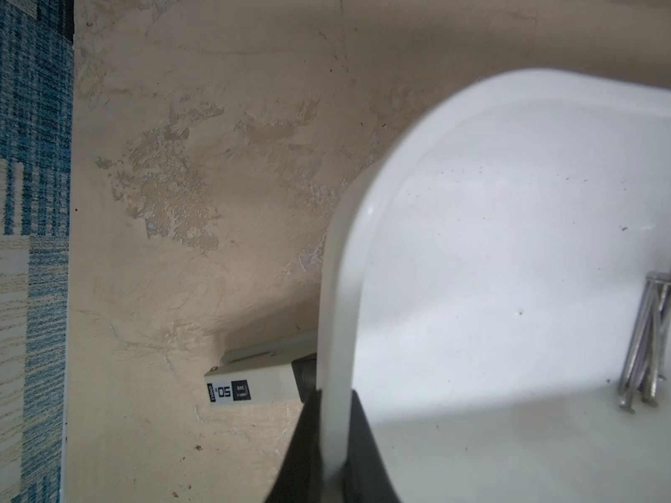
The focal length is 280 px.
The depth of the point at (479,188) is 13 centimeters.
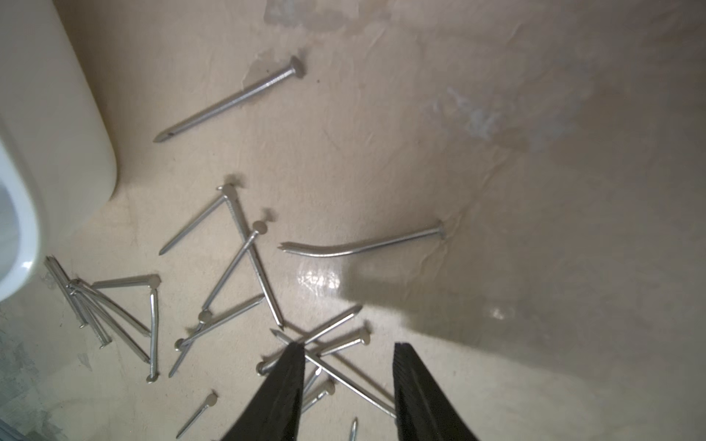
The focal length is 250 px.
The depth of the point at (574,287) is 8 centimeters.
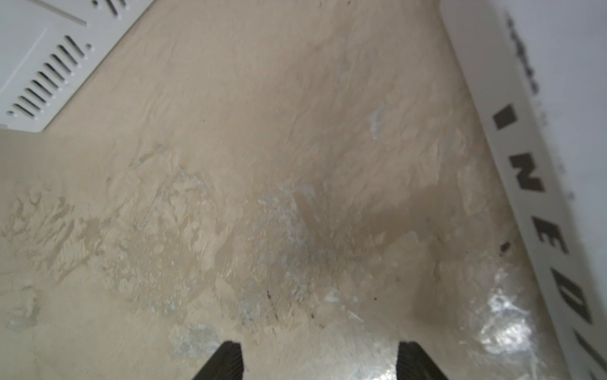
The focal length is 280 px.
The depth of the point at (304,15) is 12 centimeters.
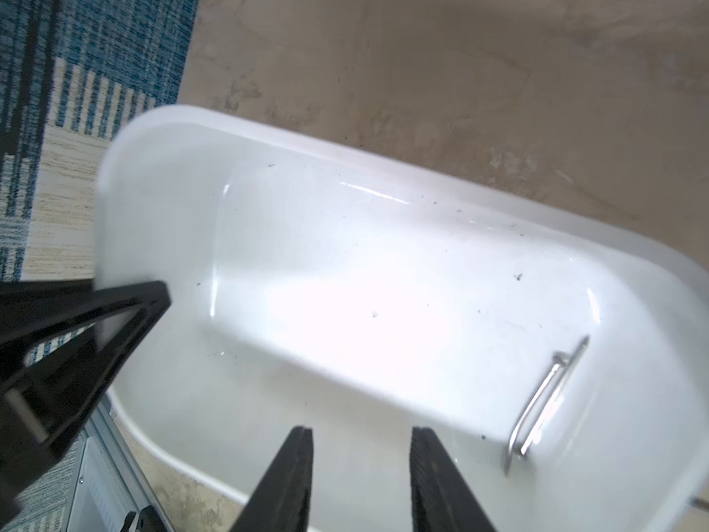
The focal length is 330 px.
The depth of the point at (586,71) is 17 centimeters.
